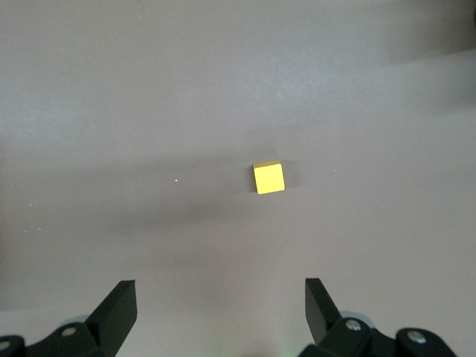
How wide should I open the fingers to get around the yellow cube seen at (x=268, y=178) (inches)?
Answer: About 2.1in.
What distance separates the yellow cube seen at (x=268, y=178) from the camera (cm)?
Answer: About 54.1cm.
